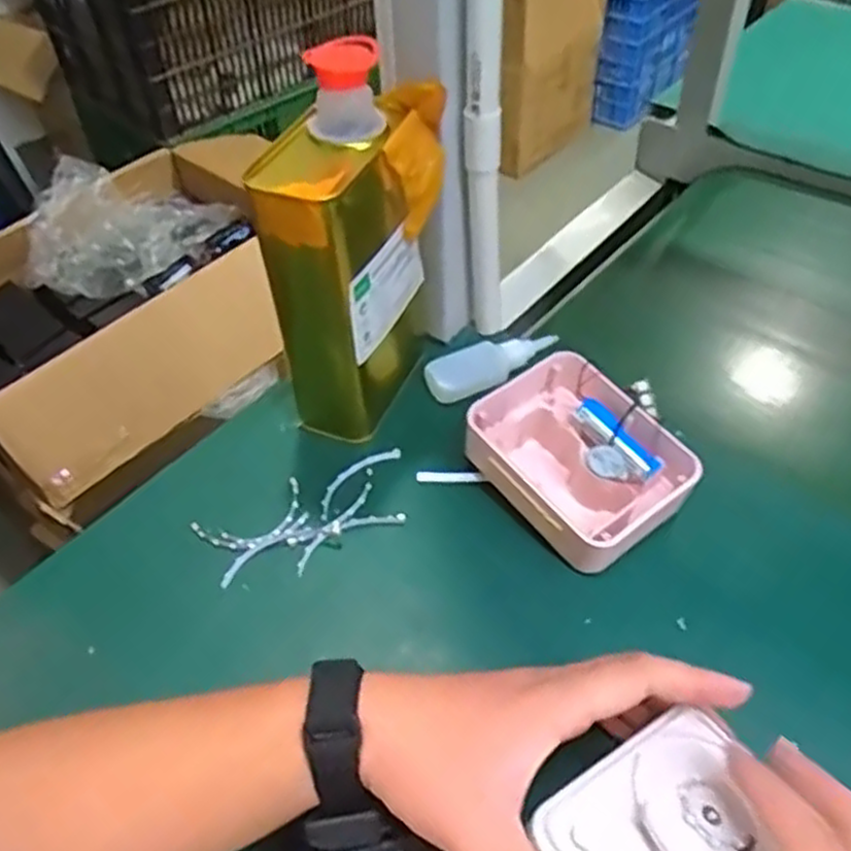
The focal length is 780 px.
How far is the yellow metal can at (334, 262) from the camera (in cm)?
52.1
